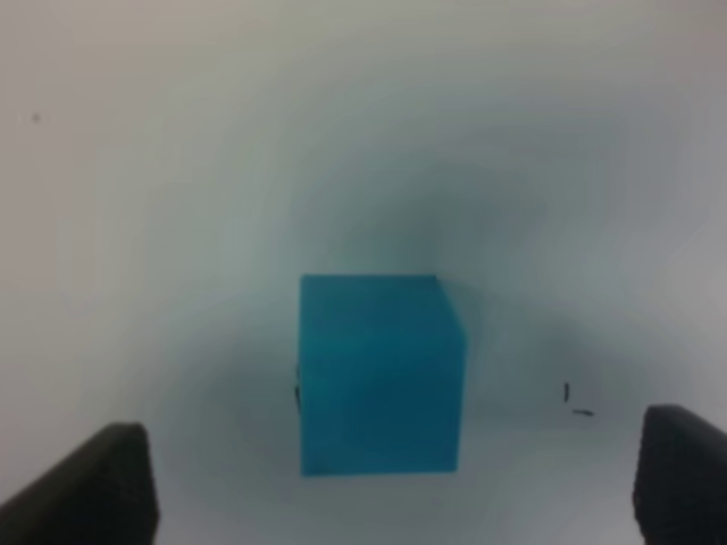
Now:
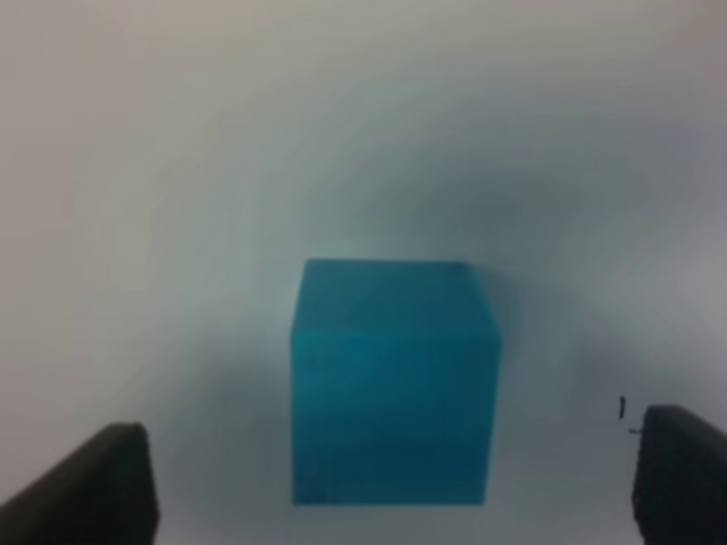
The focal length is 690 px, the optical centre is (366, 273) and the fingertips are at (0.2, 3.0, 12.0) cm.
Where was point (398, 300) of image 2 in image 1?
[381, 308]
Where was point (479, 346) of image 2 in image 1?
[449, 348]
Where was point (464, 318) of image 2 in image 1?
[437, 322]
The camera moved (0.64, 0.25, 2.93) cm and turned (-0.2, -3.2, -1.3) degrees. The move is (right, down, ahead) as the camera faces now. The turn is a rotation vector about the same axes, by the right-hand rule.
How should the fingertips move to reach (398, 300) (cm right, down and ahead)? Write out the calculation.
In image 1: (381, 308)
Lens distortion: small
Without the rotation = (381, 308) rotated by (0.2, 3.2, 1.3) degrees = (419, 306)
Shift in x = 419 - 398 = 21 px
Pixels from centre = 419 - 366 = 53 px
Depth = (focal length × move right - pixels from centre × move ahead) / shift = (690 × 0.64 - 53 × 2.93) / 21 = (441.6 - 155.29) / 21 = 286.31 / 21 = 13.6 cm
Right of the camera = (x - centre x) × depth / focal length = (398 - 366) × 13.6 / 690 = 0.6 cm
Down from the camera = (y - centre y) × depth / focal length = (300 - 273) × 13.6 / 690 = 0.5 cm
Offset = (right, down, depth) - fingertips = (0.6, 0.5, 13.6) - (0.2, 3.0, 12.0) = (0.4, -2.5, 1.6) cm
If I closed now, would that point be between the fingertips? no
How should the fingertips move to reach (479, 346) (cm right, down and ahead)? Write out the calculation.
In image 1: (449, 348)
Lens distortion: small
Without the rotation = (449, 348) rotated by (0.2, 3.2, 1.3) degrees = (487, 348)
Shift in x = 487 - 479 = 8 px, too small to triangulate
Depth ≈ 12.9 cm
Right of the camera = (x - centre x) × depth / focal length = (479 - 366) × 12.9 / 690 = 2.1 cm
Down from the camera = (y - centre y) × depth / focal length = (346 - 273) × 12.9 / 690 = 1.4 cm
Offset = (right, down, depth) - fingertips = (2.1, 1.4, 12.9) - (0.2, 3.0, 12.0) = (1.9, -1.6, 0.9) cm
If I closed now, would that point be between the fingertips? maybe
